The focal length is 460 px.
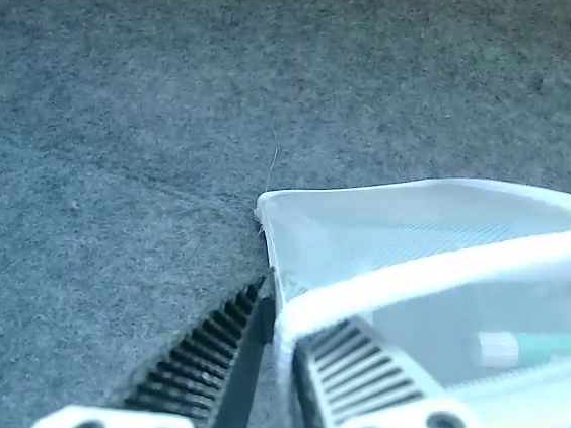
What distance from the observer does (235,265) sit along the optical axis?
0.949 ft

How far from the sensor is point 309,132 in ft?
1.049

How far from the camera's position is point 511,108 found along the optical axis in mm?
331

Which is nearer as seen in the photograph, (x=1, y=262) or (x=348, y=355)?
(x=348, y=355)

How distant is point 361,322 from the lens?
10.8cm

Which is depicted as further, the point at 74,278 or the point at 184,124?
the point at 184,124

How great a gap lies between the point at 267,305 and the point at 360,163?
0.206 metres

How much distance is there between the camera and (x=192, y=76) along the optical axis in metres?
0.331

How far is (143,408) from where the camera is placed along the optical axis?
0.278 ft

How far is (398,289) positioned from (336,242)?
0.587 ft

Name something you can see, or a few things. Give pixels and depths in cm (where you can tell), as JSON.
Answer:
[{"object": "grey carpet", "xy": [120, 126], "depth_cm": 31.7}, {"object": "translucent white mesh pouch", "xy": [444, 226]}]

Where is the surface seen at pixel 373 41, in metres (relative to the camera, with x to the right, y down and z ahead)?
(0.066, -0.130, 0.345)

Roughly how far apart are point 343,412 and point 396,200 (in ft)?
0.754

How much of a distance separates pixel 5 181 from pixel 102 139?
6.7 centimetres

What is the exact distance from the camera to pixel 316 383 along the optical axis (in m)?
0.092

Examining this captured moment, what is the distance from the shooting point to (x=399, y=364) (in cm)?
9.4

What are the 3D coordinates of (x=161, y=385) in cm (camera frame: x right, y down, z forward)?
(-2.4, 3.4, 9.1)

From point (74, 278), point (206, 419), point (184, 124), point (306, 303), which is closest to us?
point (206, 419)
